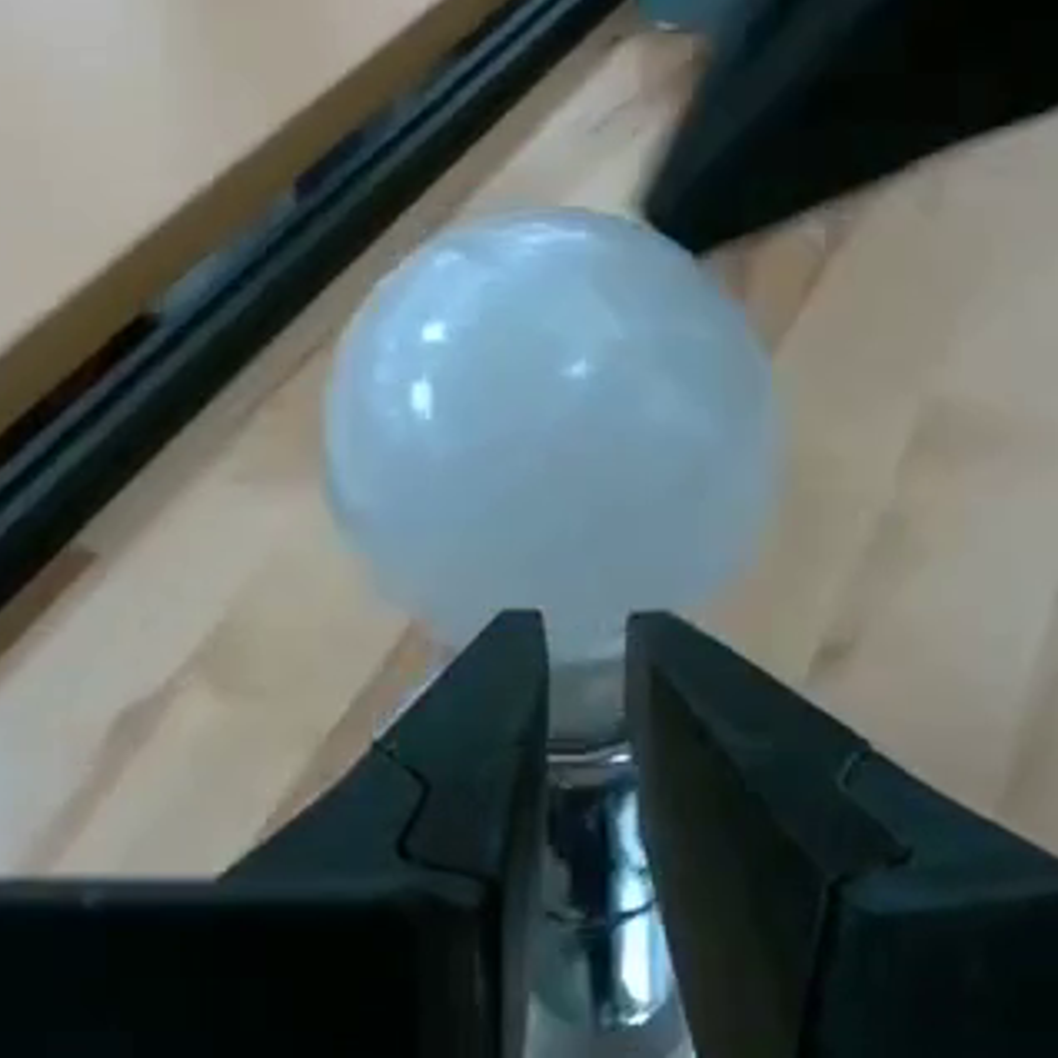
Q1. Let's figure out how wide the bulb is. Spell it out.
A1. Six centimetres.

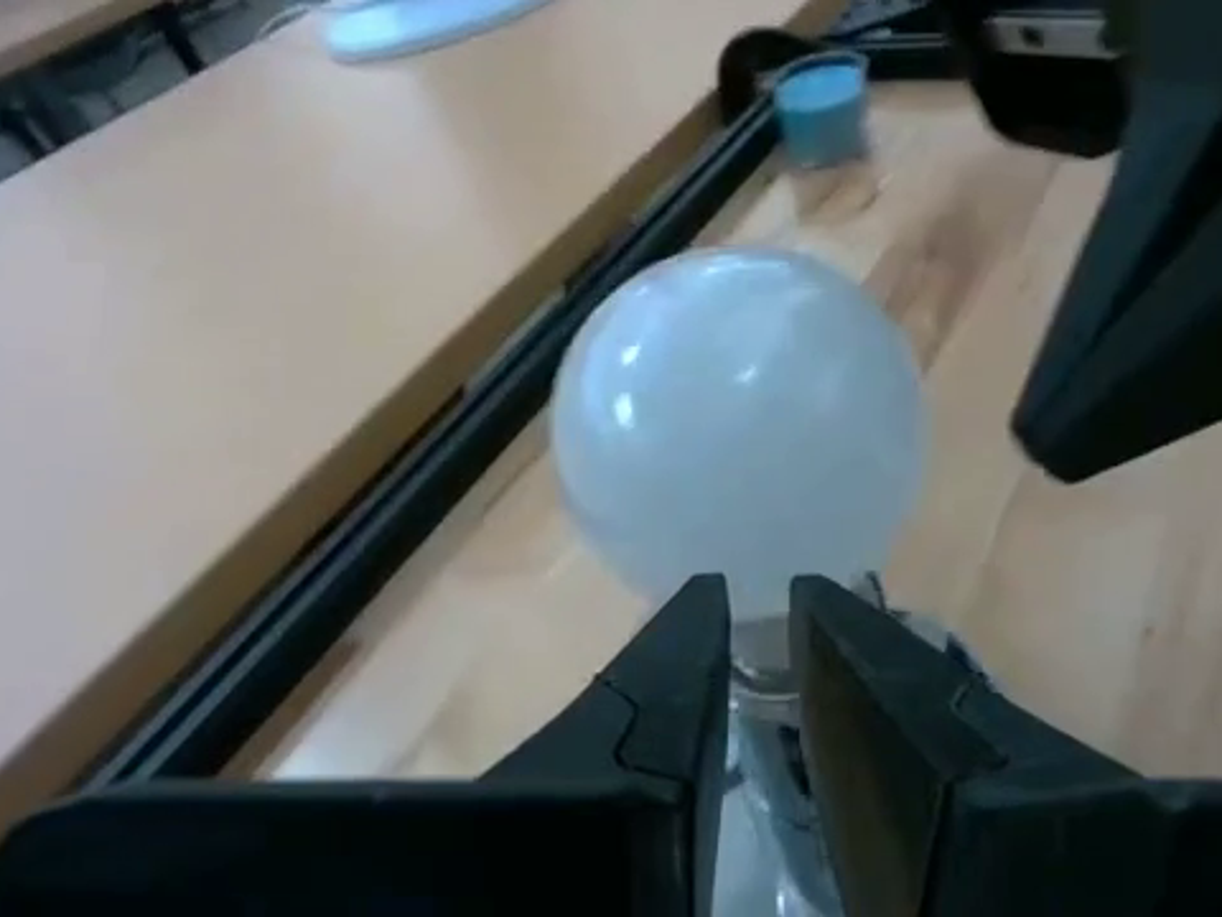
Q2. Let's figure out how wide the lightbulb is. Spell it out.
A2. Six centimetres.

